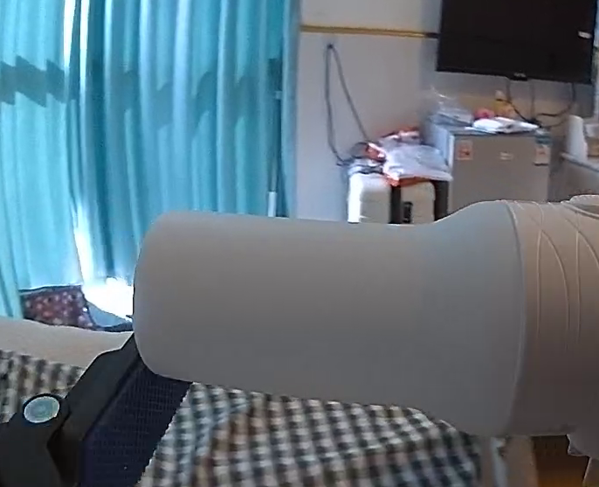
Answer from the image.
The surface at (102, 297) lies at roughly 2.14 m from the camera.
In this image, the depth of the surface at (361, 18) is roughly 1.95 m.
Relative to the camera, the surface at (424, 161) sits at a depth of 1.81 m.
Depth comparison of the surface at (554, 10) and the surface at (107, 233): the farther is the surface at (107, 233).
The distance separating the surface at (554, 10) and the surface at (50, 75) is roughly 2.03 m.
